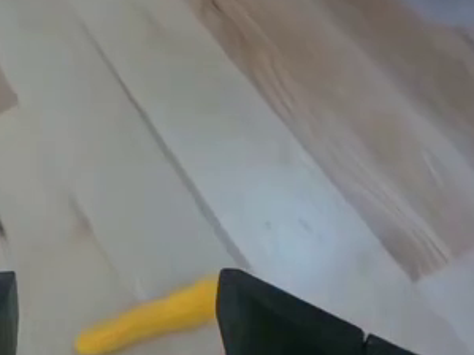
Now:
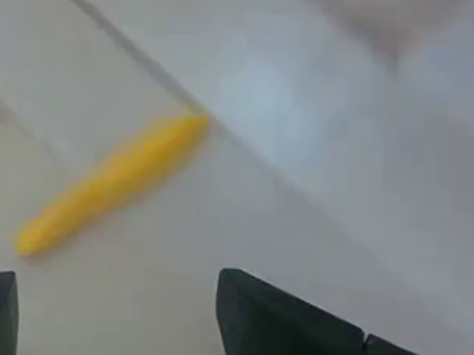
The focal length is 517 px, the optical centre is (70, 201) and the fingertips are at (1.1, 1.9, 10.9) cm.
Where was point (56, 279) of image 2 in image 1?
out of view
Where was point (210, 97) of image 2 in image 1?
[253, 251]
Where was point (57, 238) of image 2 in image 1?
[111, 348]
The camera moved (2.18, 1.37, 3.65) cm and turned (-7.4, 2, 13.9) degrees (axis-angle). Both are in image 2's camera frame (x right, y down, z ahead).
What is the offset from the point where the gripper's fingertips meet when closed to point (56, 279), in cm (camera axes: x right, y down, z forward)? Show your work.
In image 1: out of view, so can't triangulate
Estimated depth ≈ 16.2 cm
Right of the camera = (x - centre x) × depth / focal length = (56 - 70) × 16.2 / 517 = -0.4 cm
Down from the camera = (y - centre y) × depth / focal length = (279 - 201) × 16.2 / 517 = 2.4 cm
Offset = (right, down, depth) - fingertips = (-0.4, 2.4, 16.2) - (1.1, 1.9, 10.9) = (-1.5, 0.5, 5.3) cm
Between the fingers? no
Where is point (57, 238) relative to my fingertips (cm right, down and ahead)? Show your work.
In image 1: (111, 348)
Lens distortion: small
Without the rotation = (111, 348) rotated by (7.4, -2, -13.9) degrees = (117, 267)
Disparity in x = 117 - 57 = 60 px
Pixels from centre = 117 - 70 = 47 px
Depth = (focal length × move right - pixels from centre × move ahead) / disparity = (517 × 2.18 - 47 × 3.65) / 60 = (1127.06 - 171.55) / 60 = 955.51 / 60 = 15.9 cm
Right of the camera = (x - centre x) × depth / focal length = (57 - 70) × 15.9 / 517 = -0.4 cm
Down from the camera = (y - centre y) × depth / focal length = (238 - 201) × 15.9 / 517 = 1.1 cm
Offset = (right, down, depth) - fingertips = (-0.4, 1.1, 15.9) - (1.1, 1.9, 10.9) = (-1.5, -0.8, 5.0) cm
Between the fingers? no
